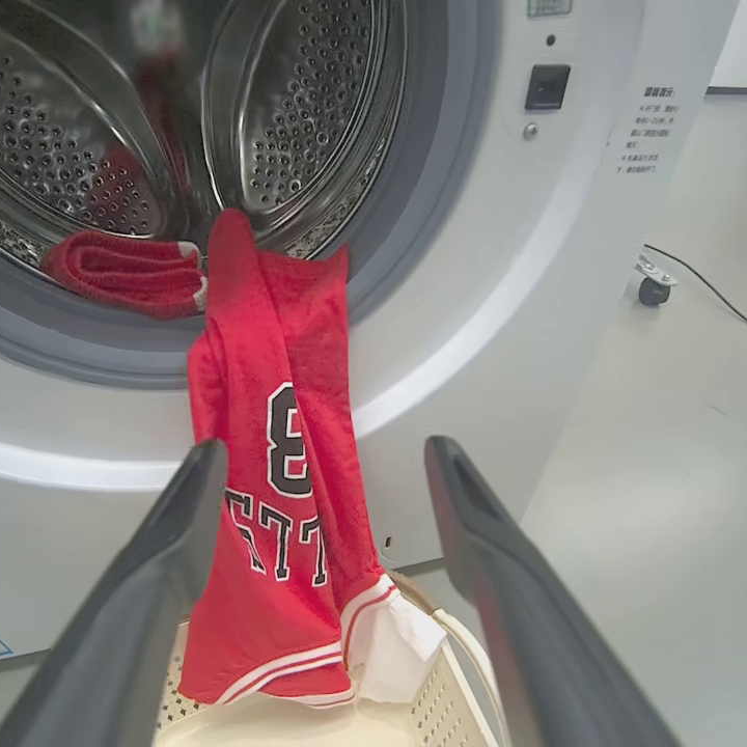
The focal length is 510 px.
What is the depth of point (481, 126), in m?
0.251
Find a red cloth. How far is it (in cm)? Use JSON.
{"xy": [300, 579], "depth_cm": 29.7}
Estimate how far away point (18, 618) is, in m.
0.381
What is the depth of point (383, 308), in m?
0.297
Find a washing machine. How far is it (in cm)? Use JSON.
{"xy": [9, 377], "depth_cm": 25.2}
